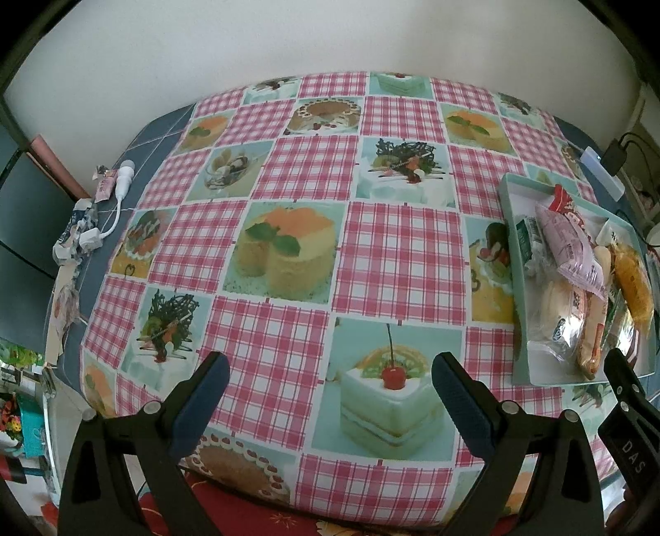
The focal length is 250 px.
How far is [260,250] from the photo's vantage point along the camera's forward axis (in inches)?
10.23

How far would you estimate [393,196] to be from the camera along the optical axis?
0.263 metres

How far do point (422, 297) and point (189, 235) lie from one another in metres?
0.284

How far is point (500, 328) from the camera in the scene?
0.193 metres

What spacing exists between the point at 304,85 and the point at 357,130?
7.35 inches

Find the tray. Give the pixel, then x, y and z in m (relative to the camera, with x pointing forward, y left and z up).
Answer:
(520, 313), at (0.175, -0.167, -0.027)

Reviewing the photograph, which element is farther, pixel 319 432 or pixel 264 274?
pixel 264 274

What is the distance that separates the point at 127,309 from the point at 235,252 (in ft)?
0.601

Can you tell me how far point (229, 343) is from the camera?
22.6 cm

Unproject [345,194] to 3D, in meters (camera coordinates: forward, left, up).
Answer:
(0.273, -0.019, 0.100)

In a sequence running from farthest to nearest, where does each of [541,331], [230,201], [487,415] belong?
1. [230,201]
2. [541,331]
3. [487,415]

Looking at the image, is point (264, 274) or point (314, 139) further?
point (314, 139)

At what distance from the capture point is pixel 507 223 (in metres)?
0.221

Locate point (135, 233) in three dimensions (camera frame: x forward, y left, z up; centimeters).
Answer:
(31.5, 31.0, 8.0)

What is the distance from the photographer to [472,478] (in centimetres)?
14.1

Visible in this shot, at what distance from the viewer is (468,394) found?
7.3 cm

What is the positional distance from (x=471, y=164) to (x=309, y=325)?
0.936ft

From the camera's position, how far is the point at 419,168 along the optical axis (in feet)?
0.905
